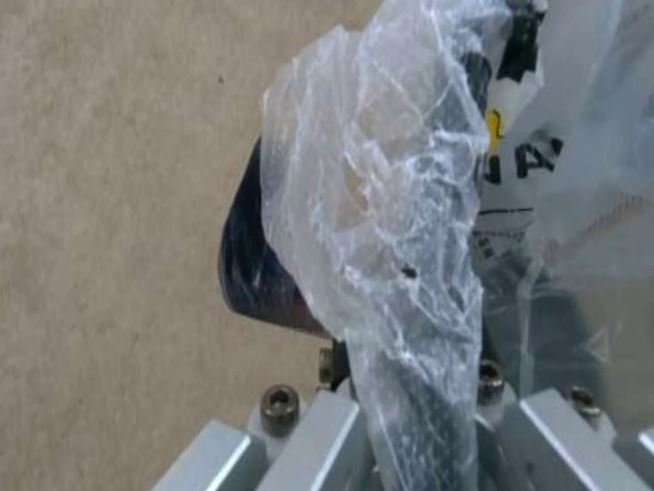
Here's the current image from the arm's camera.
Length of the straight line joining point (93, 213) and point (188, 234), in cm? The distance is about 9.8 centimetres.
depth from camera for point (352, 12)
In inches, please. Around 22.1 inches.
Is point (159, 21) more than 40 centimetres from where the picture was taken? yes
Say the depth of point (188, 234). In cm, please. 47.2 centimetres from the camera.
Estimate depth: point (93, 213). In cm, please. About 47.0 centimetres.
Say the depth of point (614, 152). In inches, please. Somewhere near 8.4 inches.
